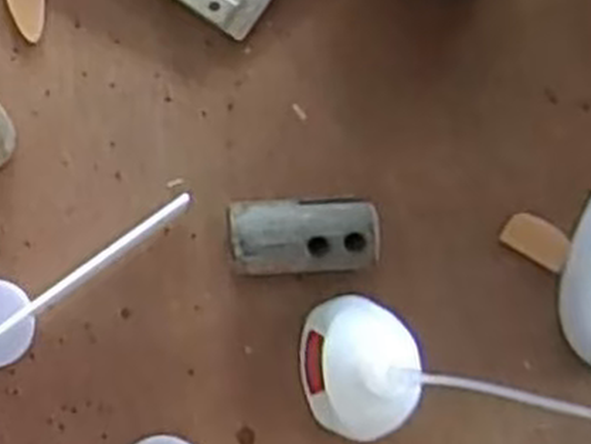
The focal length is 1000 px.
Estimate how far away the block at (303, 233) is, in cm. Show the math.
Opposite edges: (228, 239), (379, 237)
Real span ≈ 5.3 cm
Span in the image = √((379 − 228)² + (239 − 237)²) = 151 px
Depth = focal length × real span / span in the image = 1000 × 5.3 / 151 = 35.1 cm
